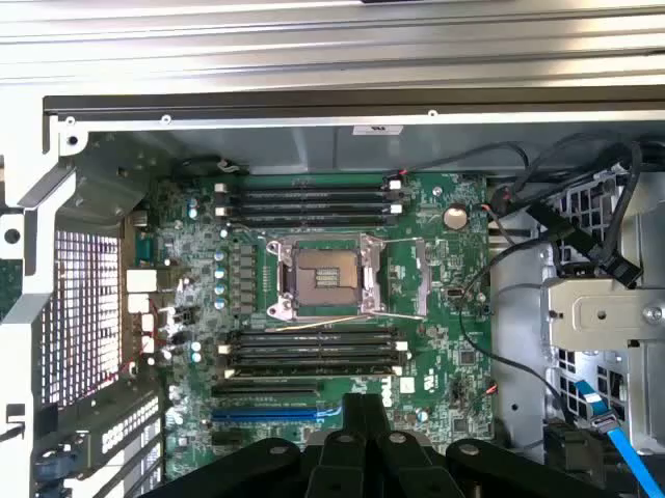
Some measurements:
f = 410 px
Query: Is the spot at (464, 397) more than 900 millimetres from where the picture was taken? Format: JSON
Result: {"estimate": false}
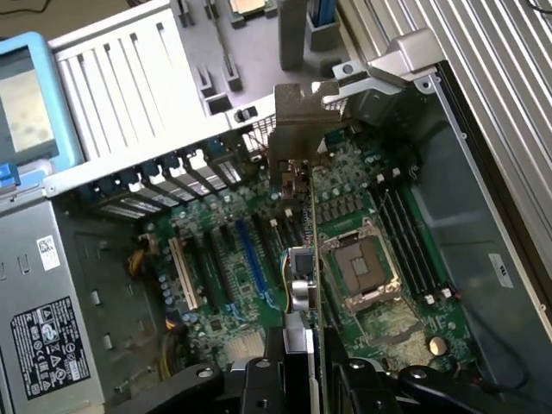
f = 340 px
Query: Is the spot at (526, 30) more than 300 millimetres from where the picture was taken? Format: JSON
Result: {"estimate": true}
